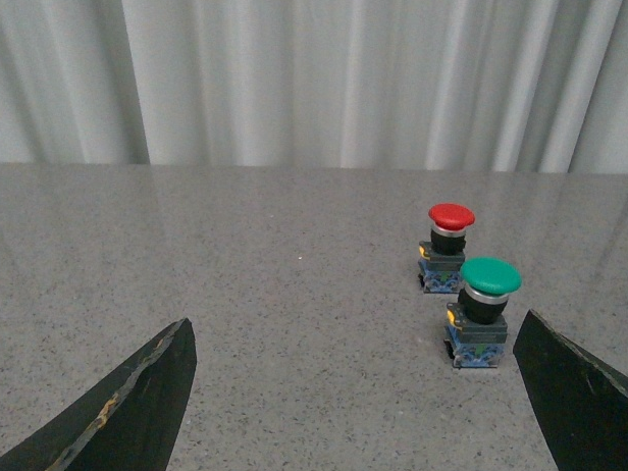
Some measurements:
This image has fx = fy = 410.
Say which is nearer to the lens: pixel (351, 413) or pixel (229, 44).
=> Pixel (351, 413) sits closer.
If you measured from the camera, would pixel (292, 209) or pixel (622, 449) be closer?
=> Pixel (622, 449).
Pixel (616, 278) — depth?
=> The depth is 0.393 meters.
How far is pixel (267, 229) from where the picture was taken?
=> That's 0.475 meters.
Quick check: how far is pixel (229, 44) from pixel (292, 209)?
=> Roughly 0.274 meters.
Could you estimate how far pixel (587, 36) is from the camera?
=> Maybe 0.574 meters.
